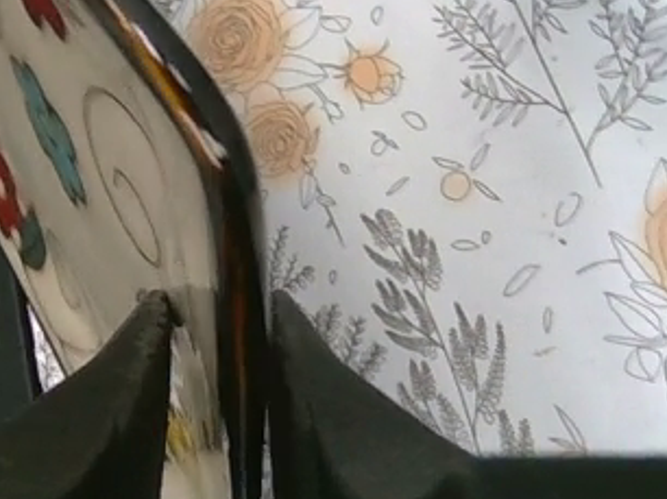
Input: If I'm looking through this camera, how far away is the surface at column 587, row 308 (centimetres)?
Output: 25.5 cm from the camera.
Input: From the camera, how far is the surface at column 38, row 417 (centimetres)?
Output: 8.8 cm from the camera.
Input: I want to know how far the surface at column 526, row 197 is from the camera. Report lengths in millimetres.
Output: I'd say 265 mm.
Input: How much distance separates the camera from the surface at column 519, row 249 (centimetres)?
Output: 26.3 cm, roughly.
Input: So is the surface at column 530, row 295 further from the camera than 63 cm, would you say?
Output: No
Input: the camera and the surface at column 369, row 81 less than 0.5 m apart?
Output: Yes
